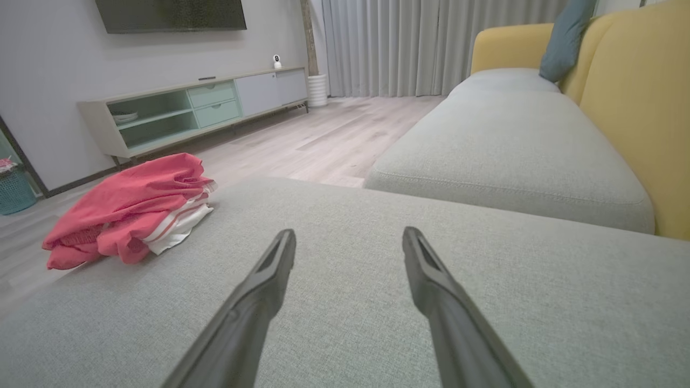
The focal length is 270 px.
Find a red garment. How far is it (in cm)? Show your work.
Location: (121, 210)
Opposite edges: (70, 268), (188, 154)
Apparent size = sqrt((188 - 70)**2 + (268 - 154)**2) = 164 px
True size ~ 22.7 cm
Distance from the camera = focal length * true size / apparent size = 270 * 22.7 / 164 = 37.4 cm
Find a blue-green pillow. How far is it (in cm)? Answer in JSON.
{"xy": [559, 60], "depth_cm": 132.9}
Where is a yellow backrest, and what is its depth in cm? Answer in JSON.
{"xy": [636, 92], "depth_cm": 62.7}
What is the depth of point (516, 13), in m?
2.700
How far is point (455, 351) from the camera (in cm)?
6.2
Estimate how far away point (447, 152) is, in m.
0.619
